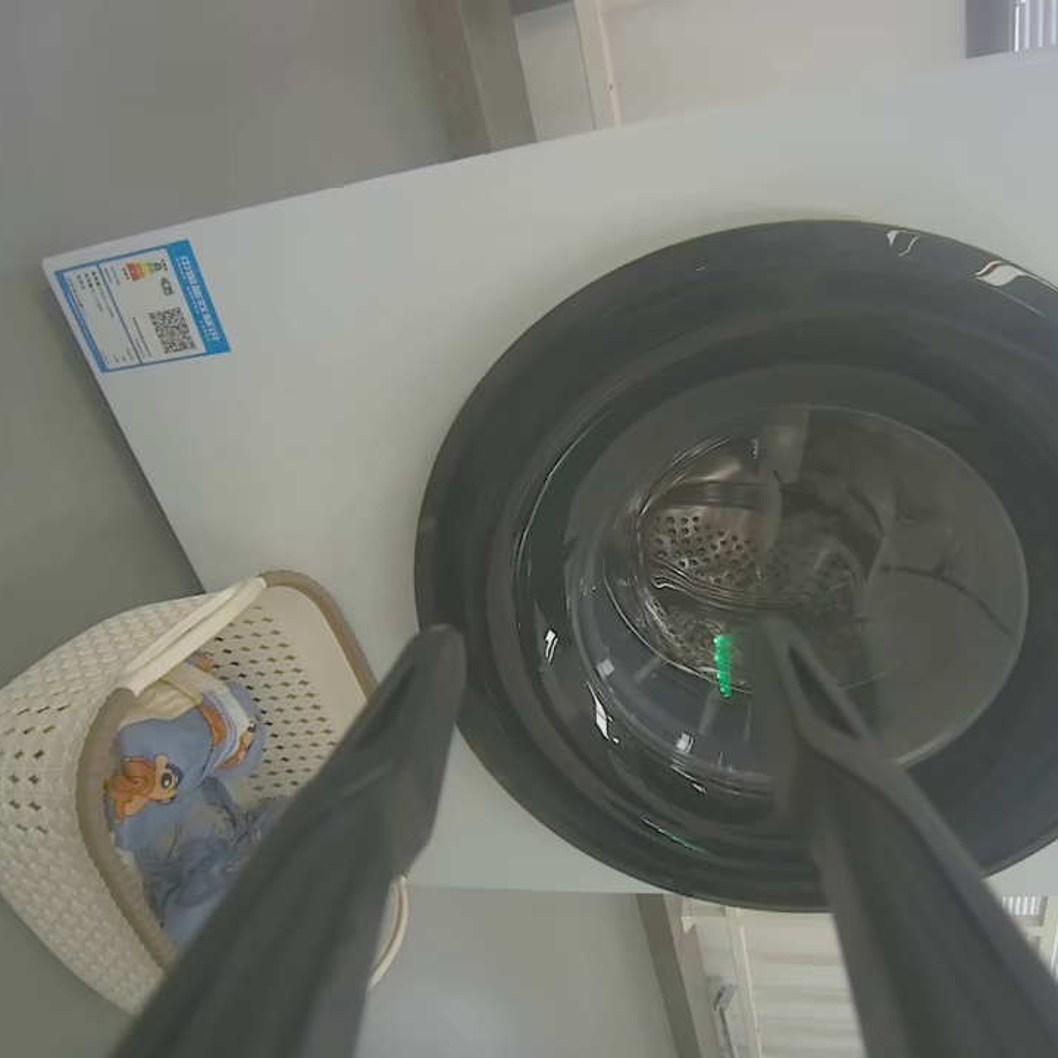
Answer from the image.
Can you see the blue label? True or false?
True.
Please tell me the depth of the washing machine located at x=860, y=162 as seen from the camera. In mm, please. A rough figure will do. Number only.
348
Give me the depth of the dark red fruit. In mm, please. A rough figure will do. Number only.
Not in frame.
